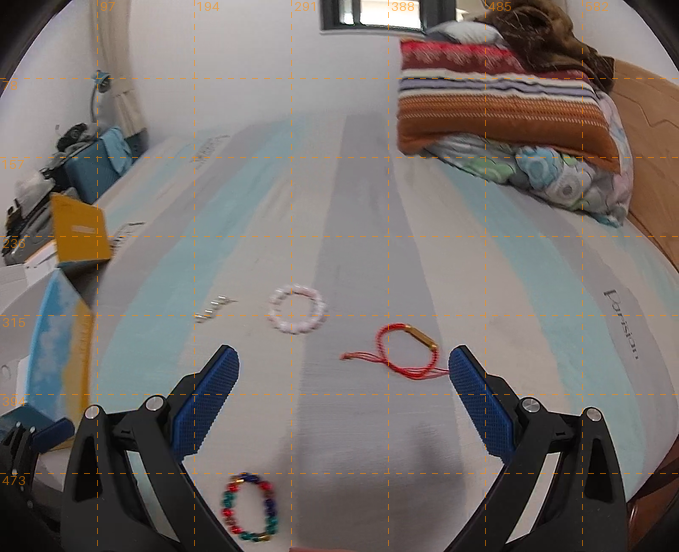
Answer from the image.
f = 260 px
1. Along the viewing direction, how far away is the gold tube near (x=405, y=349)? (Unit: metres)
It's about 0.263 m away.
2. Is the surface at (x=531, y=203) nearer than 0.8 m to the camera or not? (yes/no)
yes
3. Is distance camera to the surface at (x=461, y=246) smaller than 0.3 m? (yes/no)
no
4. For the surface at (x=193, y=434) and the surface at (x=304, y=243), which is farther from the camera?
The farther one is the surface at (x=304, y=243).
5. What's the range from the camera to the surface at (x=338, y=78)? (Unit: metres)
0.831 m or so.
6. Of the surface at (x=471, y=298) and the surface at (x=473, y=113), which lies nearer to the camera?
It's the surface at (x=471, y=298).
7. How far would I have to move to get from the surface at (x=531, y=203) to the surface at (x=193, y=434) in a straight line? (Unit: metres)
It's about 0.732 m.
